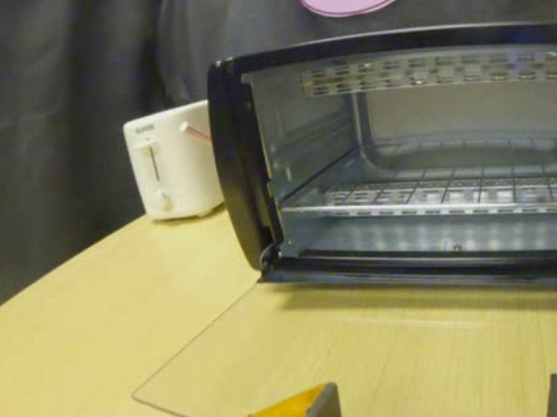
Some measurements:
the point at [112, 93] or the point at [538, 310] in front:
the point at [538, 310]
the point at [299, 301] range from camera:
32.9 cm
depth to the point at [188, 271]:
44.5 cm
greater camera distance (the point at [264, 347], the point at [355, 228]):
the point at [355, 228]
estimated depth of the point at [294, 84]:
31.2 cm
